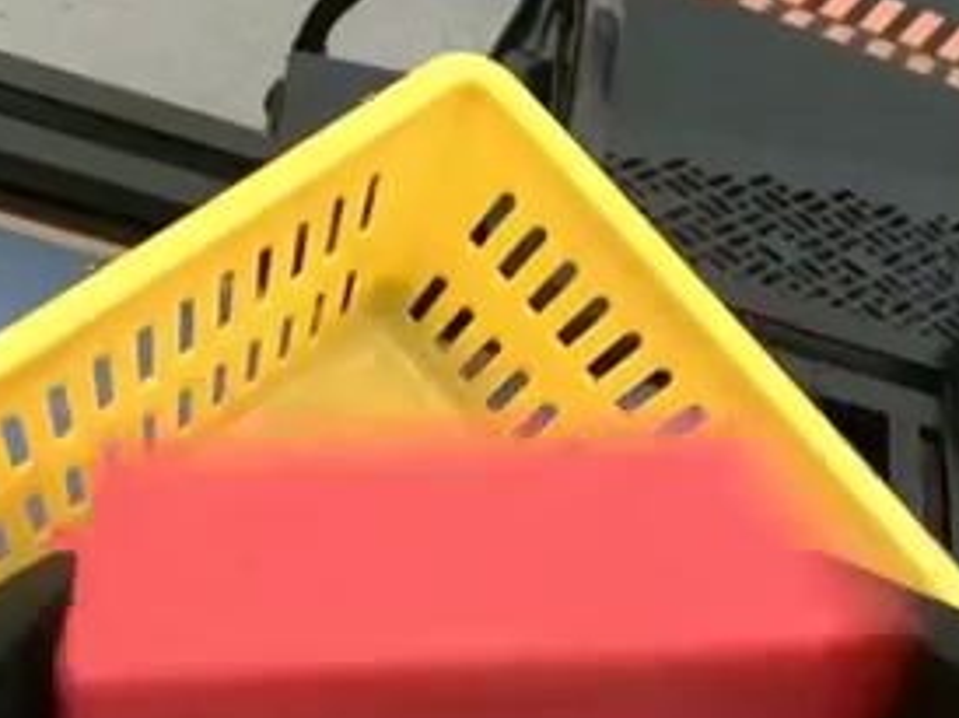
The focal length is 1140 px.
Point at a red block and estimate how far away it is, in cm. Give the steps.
Position in the image: (463, 663)
Edges: (64, 682), (900, 652)
Size in the image = √((900 − 64)² + (682 − 652)²) = 837 px
Actual size ≈ 6.2 cm
Distance from the camera = focal length × actual size / size in the image = 1140 × 6.2 / 837 = 8.4 cm
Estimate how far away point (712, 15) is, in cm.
147.6
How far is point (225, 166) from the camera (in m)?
0.196
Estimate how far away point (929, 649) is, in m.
0.082
